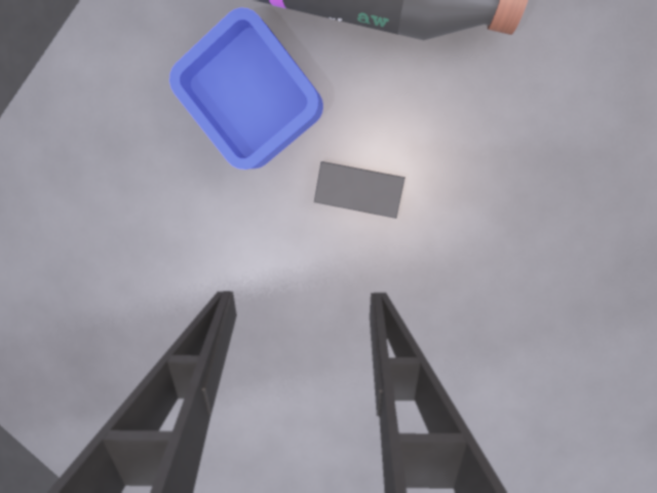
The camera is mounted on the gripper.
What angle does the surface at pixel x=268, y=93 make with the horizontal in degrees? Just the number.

0

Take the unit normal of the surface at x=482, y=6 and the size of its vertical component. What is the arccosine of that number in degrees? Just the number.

45

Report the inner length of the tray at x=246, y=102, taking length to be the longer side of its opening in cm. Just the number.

6.4

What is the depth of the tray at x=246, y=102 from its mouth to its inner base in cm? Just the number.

1.6

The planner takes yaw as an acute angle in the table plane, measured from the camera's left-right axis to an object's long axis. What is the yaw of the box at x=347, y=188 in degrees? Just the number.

10

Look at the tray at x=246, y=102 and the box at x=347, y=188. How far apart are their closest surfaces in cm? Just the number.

2.1

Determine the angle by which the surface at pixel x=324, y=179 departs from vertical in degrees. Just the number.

89

